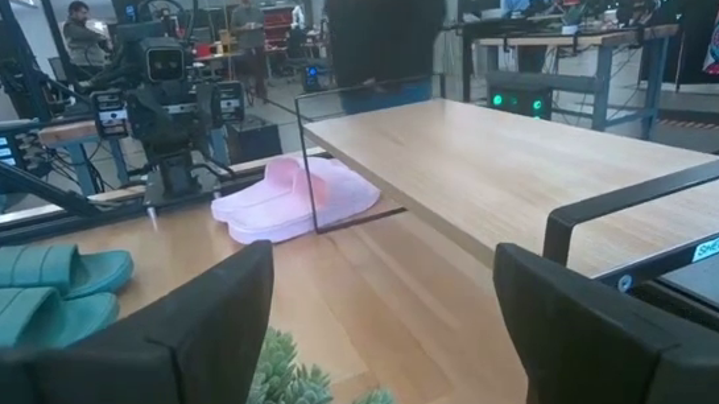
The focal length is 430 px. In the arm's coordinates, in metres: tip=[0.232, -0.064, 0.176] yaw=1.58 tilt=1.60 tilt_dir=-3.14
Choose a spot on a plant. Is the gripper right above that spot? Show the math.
Plant: at (309, 395)
Going straight down, the gripper lands: below the image
Error right in the image ≈ -0.034 m
Error up in the image ≈ 0.036 m
Image right, in the arm's axes = (cos(yaw), sin(yaw)) = (cos(1.58), sin(1.58)) = (-0.009, 1.000)
Image up, in the arm's axes = (-sin(yaw), cos(yaw)) = (-1.000, -0.009)
Move = error right × image right + error up × image up = -0.034 × (-0.009, 1.000) + 0.036 × (-1.000, -0.009) = (-0.036, -0.034) m
Target = tip + move = (0.232, -0.064) + (-0.036, -0.034) = (0.196, -0.098) m
Distance to move = √((-0.036)² + (-0.034)²) = 0.050 m
Lined up (within 0.02 m)? 0.050 ≥ 0.02, so no
